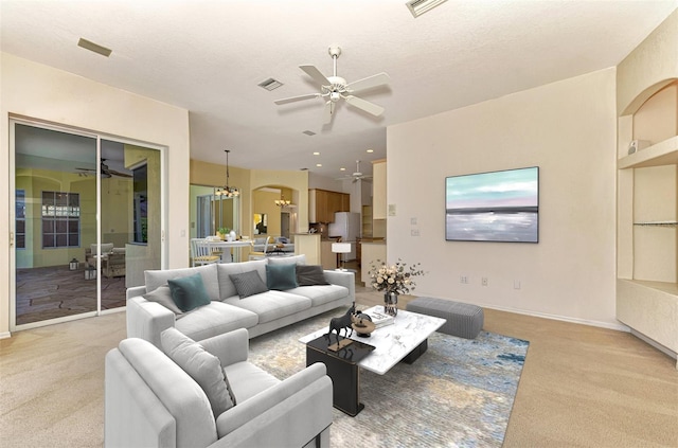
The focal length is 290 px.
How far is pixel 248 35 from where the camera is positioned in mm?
2877

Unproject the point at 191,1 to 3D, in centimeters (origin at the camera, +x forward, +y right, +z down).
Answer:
(245, -126, -190)

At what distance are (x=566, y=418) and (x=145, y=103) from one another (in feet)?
19.5

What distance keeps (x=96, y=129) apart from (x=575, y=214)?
21.5 ft

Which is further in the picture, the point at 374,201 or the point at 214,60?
the point at 374,201

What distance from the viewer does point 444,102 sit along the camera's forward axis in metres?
4.47

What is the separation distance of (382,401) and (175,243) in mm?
4049

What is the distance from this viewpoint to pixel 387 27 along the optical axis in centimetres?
276

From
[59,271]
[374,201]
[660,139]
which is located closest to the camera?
[660,139]

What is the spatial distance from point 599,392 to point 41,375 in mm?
4600

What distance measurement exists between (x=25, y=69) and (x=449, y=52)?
4888 millimetres

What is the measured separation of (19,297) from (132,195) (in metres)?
1.85

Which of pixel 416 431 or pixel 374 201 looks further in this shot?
pixel 374 201

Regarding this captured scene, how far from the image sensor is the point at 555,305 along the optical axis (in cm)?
395

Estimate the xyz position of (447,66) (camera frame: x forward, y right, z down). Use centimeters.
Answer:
(345, 131, -190)

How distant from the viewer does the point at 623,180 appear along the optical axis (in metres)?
3.46

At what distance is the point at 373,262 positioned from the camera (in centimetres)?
611

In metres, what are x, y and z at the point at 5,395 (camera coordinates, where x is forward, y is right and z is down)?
(2.18, -2.53, 1.31)

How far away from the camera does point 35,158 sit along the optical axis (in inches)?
147

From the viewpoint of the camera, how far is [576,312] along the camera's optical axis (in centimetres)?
381

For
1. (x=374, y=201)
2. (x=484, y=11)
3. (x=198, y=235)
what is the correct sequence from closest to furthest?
(x=484, y=11), (x=374, y=201), (x=198, y=235)

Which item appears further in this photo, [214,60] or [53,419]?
[214,60]

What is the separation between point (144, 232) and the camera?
4.70 meters
